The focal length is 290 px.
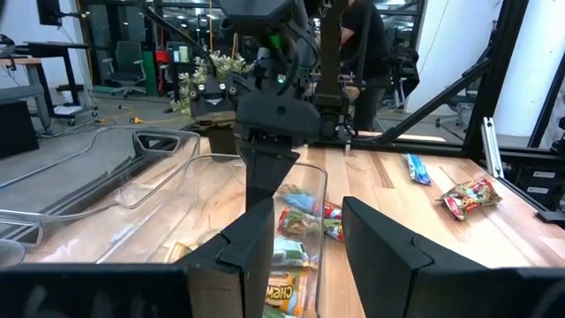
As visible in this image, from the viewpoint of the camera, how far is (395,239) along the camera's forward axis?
0.07 m

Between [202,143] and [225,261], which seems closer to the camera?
[225,261]

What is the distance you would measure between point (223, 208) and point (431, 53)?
417.8cm

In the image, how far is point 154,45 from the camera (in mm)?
5003

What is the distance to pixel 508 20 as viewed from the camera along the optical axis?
629 millimetres

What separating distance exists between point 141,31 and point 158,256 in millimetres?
5652

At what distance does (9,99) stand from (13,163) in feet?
2.45

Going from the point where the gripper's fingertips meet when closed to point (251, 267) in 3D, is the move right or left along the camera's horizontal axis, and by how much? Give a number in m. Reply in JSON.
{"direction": "left", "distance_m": 0.018}

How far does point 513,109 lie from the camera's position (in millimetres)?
2938

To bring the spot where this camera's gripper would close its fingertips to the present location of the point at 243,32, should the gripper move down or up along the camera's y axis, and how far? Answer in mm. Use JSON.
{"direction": "up", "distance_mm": 122}

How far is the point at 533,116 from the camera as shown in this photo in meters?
2.80

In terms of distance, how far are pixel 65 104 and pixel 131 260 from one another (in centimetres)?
532.6

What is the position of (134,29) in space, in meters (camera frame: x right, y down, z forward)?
(-2.602, -2.291, 4.898)

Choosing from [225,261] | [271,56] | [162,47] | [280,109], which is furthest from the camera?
[162,47]

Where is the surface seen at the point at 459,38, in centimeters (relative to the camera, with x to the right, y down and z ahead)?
(222.7, -157.8, 361.1)

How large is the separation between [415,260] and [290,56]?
23.0cm

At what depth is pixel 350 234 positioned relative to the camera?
0.307ft

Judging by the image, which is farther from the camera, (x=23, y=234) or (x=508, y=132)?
(x=508, y=132)

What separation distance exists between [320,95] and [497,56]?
41.9 centimetres

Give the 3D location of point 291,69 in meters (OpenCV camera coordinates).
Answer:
(0.006, -0.084, 0.260)

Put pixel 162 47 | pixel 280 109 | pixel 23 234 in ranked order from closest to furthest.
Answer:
1. pixel 280 109
2. pixel 23 234
3. pixel 162 47

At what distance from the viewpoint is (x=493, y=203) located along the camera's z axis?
50.1 centimetres

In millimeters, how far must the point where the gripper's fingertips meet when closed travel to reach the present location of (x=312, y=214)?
328

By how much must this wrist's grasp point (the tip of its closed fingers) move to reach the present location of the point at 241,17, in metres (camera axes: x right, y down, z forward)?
(-0.043, -0.128, 0.105)

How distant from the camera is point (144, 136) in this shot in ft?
2.32

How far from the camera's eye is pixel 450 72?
3745 mm

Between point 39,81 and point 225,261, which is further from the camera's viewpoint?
point 39,81
